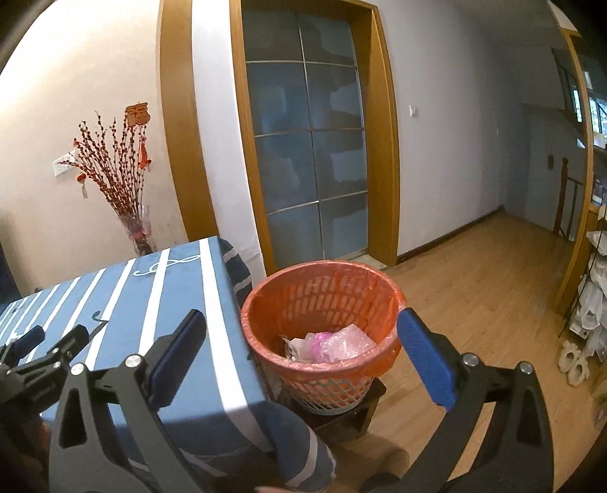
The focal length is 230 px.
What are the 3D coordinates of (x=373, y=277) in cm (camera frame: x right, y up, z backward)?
(14.2, -5.9, -44.4)

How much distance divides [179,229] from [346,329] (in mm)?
939

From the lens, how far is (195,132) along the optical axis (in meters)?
0.89

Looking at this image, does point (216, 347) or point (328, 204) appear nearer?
point (216, 347)

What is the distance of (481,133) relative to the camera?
1.86 m

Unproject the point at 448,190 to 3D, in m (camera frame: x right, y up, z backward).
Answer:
(1.399, 0.539, -1.862)

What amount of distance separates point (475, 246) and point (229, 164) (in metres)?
2.33

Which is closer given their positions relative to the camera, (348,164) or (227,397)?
(227,397)

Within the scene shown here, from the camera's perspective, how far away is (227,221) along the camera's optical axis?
113.5 cm

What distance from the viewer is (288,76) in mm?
1215

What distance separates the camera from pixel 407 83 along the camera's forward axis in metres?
1.27

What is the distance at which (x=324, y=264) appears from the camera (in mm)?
501

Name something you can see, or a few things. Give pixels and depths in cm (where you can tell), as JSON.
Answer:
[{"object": "table", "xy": [159, 303], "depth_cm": 40.1}, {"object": "orange plastic basket", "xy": [323, 300], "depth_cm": 53.3}, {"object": "glass door", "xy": [307, 152]}]

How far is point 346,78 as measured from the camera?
4.498 ft

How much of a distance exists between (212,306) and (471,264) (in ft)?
6.88

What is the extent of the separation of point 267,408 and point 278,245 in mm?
1450

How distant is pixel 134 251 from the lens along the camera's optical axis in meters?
0.96

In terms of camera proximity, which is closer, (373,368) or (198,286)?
(373,368)
